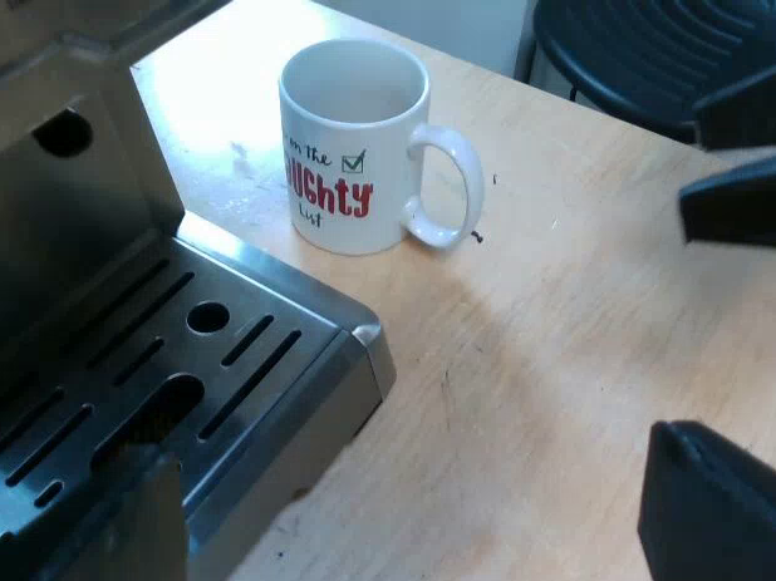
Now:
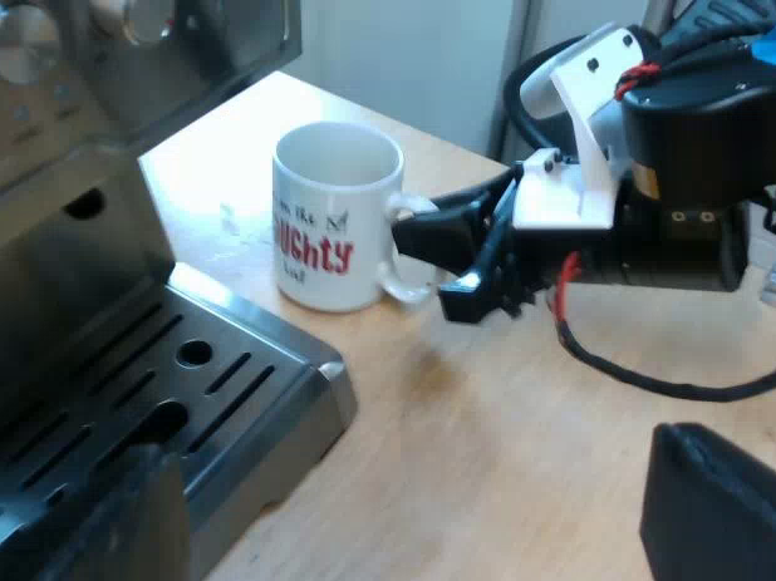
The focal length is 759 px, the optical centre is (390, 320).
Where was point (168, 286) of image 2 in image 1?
[177, 239]
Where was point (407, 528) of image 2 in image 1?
[456, 513]
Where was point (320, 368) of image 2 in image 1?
[354, 331]
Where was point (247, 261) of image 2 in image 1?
[263, 208]
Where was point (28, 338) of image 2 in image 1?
[12, 302]
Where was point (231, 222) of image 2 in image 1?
[244, 164]
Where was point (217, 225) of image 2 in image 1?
[229, 167]
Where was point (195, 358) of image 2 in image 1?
[209, 323]
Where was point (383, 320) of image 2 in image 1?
[418, 273]
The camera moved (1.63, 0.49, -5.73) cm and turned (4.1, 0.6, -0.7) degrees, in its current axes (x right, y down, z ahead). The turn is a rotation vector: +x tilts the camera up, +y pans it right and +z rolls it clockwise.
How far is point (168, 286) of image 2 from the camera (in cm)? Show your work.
Same point in image 1: (177, 239)
Lens distortion: small
Corrected for the turn = (177, 239) rotated by (-4.1, -0.6, 0.7) degrees = (170, 291)
Disparity in y = 291 - 286 = 5 px, too small to triangulate
Estimated depth ≈ 43.2 cm
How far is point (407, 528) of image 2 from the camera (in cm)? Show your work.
Same point in image 1: (456, 513)
Lens distortion: small
Corrected for the turn = (456, 513) rotated by (-4.1, -0.6, 0.7) degrees = (447, 573)
Disparity in y = 573 - 528 = 45 px
Pixels from centre = 573 - 320 = 253 px
Depth = (focal length · move down - pixels from centre · move ahead) / disparity = (759 · 0.49 - 253 · (-5.73)) / 45 = (371.91 - (-1449.69)) / 45 = 1821.6 / 45 = 40.5 cm
